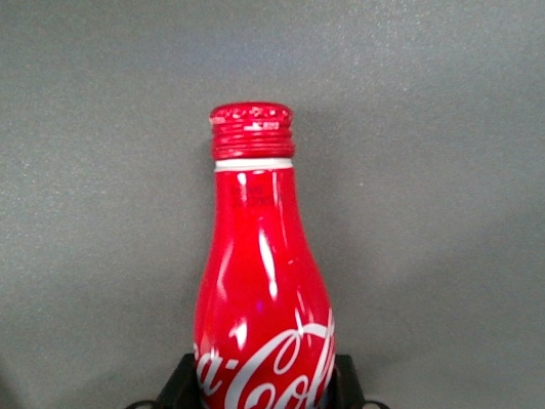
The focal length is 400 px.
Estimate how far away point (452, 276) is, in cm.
17.1
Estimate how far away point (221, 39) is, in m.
0.150
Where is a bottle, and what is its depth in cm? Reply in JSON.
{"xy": [263, 324], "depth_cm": 11.9}
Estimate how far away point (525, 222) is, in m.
0.168
